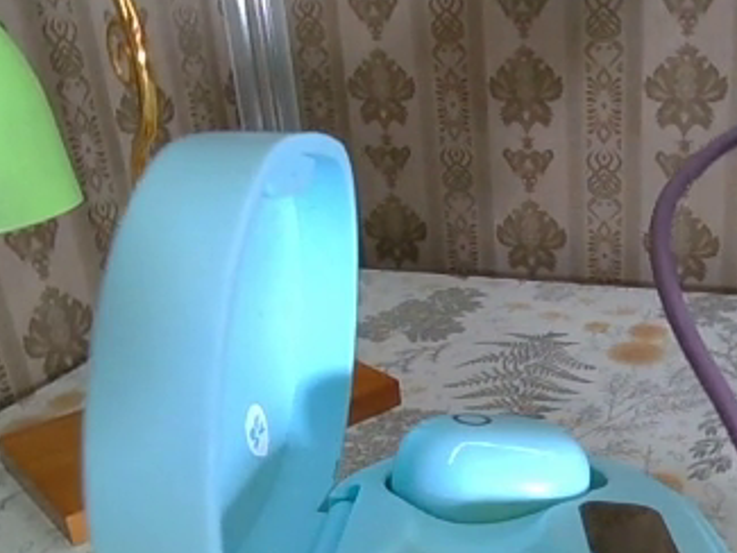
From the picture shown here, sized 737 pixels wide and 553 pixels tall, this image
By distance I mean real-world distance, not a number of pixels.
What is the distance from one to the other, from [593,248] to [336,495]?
0.746 metres

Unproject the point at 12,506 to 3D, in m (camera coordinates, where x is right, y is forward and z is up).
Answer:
(-0.195, 0.515, -0.128)

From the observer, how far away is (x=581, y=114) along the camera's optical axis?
0.769 meters

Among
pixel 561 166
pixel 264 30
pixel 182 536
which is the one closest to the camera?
pixel 182 536

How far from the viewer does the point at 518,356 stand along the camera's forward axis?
2.058 feet

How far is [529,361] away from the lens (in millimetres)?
621

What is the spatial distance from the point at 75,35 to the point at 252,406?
689mm

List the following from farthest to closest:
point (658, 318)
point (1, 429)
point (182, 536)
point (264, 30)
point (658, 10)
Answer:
point (264, 30) > point (658, 10) > point (658, 318) > point (1, 429) > point (182, 536)

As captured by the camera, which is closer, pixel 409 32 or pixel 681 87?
pixel 681 87

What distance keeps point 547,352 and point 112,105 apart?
39.5 centimetres

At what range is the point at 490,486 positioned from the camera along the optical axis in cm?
8.5

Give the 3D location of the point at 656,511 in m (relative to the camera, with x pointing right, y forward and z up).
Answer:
(0.028, 0.083, -0.023)

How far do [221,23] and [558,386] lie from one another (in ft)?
1.600

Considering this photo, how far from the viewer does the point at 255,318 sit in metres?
0.086

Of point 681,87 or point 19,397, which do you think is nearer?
point 19,397

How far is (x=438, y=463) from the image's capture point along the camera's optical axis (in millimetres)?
87

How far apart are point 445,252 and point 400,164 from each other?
0.312 feet

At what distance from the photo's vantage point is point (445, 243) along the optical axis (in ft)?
2.870

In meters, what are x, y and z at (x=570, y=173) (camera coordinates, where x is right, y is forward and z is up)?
(0.182, 0.791, 0.093)

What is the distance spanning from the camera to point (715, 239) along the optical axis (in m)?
0.745

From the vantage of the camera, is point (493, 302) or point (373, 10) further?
point (373, 10)

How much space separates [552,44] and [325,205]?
712 mm

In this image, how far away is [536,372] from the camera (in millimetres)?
599
